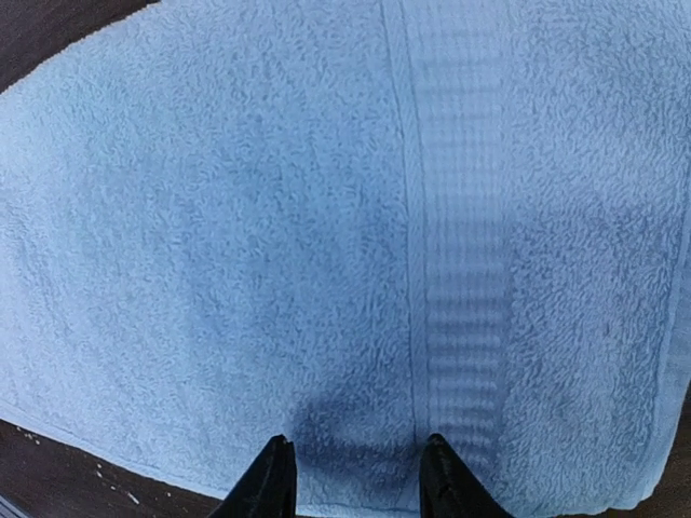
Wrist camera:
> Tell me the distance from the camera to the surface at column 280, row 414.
96 mm
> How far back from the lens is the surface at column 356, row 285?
87 mm
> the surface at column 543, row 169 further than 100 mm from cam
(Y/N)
N
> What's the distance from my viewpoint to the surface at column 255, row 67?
85 mm
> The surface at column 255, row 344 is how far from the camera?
95 mm
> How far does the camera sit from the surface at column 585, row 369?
78 mm
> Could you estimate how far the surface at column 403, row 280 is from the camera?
85 mm
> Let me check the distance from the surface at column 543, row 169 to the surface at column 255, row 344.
85 mm
